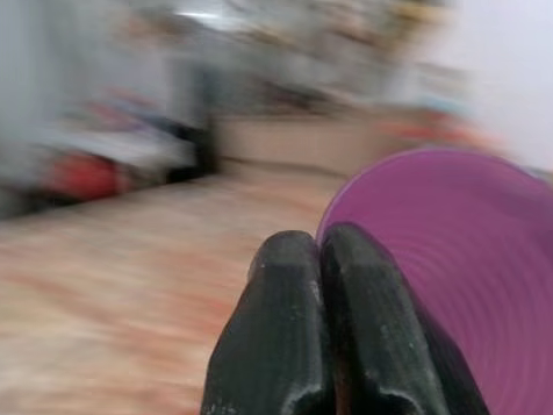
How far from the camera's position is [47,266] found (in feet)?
2.704

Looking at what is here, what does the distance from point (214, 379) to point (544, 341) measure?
95mm

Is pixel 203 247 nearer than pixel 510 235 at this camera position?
No

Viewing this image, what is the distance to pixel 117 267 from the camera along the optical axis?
2.630 ft

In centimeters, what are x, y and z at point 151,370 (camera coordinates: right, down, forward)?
(-12.0, 15.8, 45.8)

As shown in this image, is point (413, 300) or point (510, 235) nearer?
point (413, 300)

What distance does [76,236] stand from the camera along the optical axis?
38.04 inches

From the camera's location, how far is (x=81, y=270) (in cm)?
80.3

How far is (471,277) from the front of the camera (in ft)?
0.430

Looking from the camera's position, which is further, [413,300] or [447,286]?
[447,286]

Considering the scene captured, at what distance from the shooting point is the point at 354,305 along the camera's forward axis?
0.069 m

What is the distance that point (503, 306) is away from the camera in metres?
0.128

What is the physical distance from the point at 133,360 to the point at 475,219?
0.426 m

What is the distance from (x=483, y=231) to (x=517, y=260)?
1.2 cm

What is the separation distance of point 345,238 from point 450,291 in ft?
0.208

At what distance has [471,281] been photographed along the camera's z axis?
13.1 cm

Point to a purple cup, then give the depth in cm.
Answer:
(498,328), 12.7 cm

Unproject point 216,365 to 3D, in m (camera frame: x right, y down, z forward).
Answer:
(-0.008, 0.022, 0.065)
